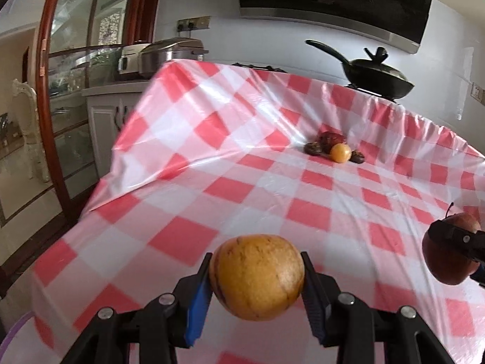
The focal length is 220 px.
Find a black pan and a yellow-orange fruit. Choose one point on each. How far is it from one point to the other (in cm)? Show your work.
Black pan: at (372, 76), depth ≈ 55.8 cm
Yellow-orange fruit: at (257, 272), depth ≈ 8.8 cm
Gap in the image plane ≈ 60.3 cm
Depth gap = 55.8 - 8.8 = 47.0 cm
Straight-line distance = sqrt(gap in the image plane^2 + depth gap^2) = sqrt(60.3^2 + 47.0^2) = 76.5 cm
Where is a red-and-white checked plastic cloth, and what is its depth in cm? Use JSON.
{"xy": [210, 163], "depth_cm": 35.1}
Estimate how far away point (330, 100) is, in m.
0.46
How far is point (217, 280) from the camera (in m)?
0.09
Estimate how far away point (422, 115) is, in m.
0.81
